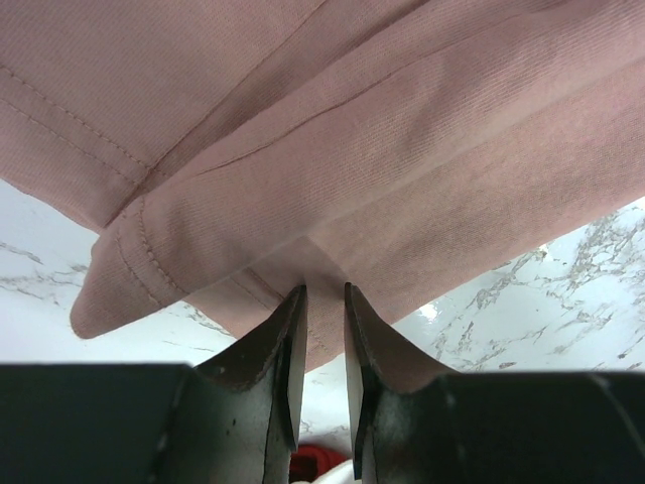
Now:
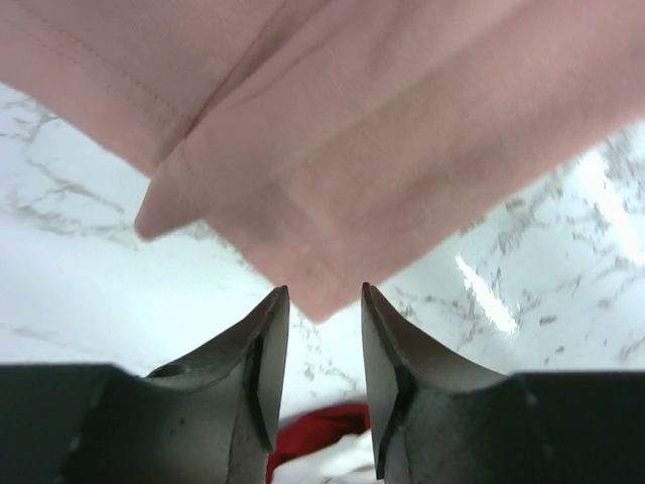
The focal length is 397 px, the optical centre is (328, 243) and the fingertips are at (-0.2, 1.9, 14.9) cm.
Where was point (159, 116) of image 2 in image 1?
[104, 159]
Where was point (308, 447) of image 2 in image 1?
out of view
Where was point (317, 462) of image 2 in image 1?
out of view
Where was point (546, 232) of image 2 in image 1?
[523, 290]
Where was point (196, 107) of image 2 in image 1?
[157, 153]
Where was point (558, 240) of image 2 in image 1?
[532, 297]
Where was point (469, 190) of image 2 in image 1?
[464, 255]
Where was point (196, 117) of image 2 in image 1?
[156, 164]
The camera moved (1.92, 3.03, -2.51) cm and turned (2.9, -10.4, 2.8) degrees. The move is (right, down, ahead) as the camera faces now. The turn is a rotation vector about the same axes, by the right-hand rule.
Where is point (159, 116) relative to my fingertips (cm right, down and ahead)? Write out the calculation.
Same point in image 1: (104, 159)
Lens distortion: small
With the camera's turn undone = (104, 159) rotated by (-2.9, 10.4, -2.8) degrees = (189, 194)
Disparity in y = 194 - 116 = 78 px
Pixels from centre = 194 - 243 = -49 px
Depth = (focal length × move down - pixels from centre × move ahead) / disparity = (397 × 3.03 - (-49) × (-2.51)) / 78 = (1202.91 - 122.99) / 78 = 1079.92 / 78 = 13.8 cm
Right of the camera = (x - centre x) × depth / focal length = (159 - 328) × 13.8 / 397 = -5.9 cm
Down from the camera = (y - centre y) × depth / focal length = (116 - 243) × 13.8 / 397 = -4.4 cm
From the fingertips = (right, down, depth) - fingertips = (-5.9, -4.4, 13.8) - (-0.2, 1.9, 14.9) = (-5.7, -6.3, -1.1) cm
Is that point where the fingertips would close? no
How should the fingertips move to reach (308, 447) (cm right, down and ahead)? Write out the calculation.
Same point in image 1: out of view, so can't triangulate
Depth by eye ≈ 25.8 cm
Right of the camera = (x - centre x) × depth / focal length = (308 - 328) × 25.8 / 397 = -1.3 cm
Down from the camera = (y - centre y) × depth / focal length = (447 - 243) × 25.8 / 397 = 13.3 cm
From the fingertips = (right, down, depth) - fingertips = (-1.3, 13.3, 25.8) - (-0.2, 1.9, 14.9) = (-1.1, 11.4, 10.9) cm
Is that point where the fingertips would close? no
